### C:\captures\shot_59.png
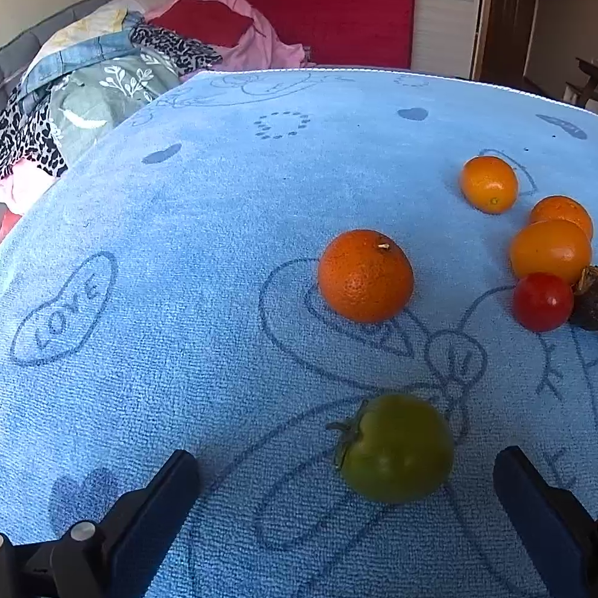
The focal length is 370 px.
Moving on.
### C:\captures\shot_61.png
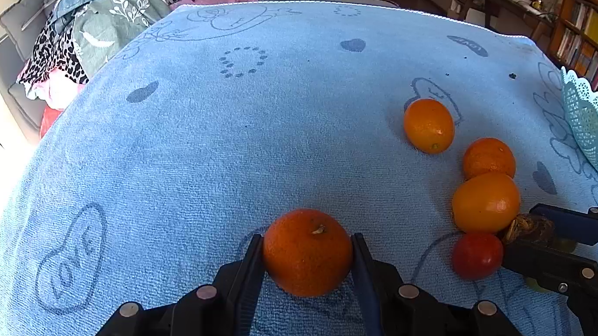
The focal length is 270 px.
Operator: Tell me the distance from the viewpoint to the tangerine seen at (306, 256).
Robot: 97 millimetres
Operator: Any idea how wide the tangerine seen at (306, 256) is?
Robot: 36 millimetres
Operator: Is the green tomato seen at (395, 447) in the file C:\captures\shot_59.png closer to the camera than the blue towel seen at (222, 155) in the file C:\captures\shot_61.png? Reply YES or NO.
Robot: YES
